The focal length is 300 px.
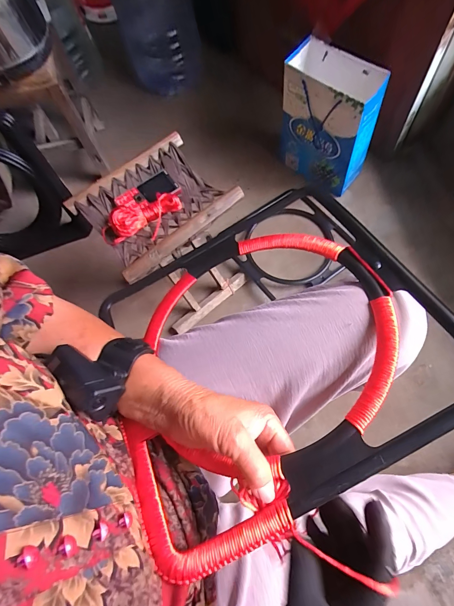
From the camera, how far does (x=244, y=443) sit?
0.227m

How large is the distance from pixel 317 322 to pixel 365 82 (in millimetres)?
802

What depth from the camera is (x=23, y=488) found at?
17.8 cm

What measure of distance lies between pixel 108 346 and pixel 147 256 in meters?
0.326

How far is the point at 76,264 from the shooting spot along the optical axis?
1131mm

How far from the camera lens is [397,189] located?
100.9cm

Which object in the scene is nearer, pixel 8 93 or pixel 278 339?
pixel 278 339

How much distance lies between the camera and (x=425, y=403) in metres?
0.697

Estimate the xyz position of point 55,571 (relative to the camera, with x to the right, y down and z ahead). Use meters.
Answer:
(-0.099, 0.159, 0.167)

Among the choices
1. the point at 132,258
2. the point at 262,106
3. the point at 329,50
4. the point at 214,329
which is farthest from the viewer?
the point at 262,106

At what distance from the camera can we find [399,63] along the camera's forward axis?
816 mm

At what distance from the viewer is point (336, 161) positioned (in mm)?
917

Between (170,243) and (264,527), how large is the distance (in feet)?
1.603

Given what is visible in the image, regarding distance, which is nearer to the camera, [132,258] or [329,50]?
[132,258]

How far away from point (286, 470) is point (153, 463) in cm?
12.6

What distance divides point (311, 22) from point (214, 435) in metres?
1.212

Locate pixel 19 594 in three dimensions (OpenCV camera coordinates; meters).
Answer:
(-0.107, 0.153, 0.148)

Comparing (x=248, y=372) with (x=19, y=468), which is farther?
(x=248, y=372)

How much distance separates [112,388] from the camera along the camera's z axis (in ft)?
0.781

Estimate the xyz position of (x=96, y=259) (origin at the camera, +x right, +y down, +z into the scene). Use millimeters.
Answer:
(-418, -120, 1104)

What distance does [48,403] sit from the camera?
0.699 feet

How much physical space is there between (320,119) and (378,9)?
0.790 ft

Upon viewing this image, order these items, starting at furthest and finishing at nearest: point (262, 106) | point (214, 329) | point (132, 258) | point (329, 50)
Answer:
point (262, 106) → point (329, 50) → point (132, 258) → point (214, 329)
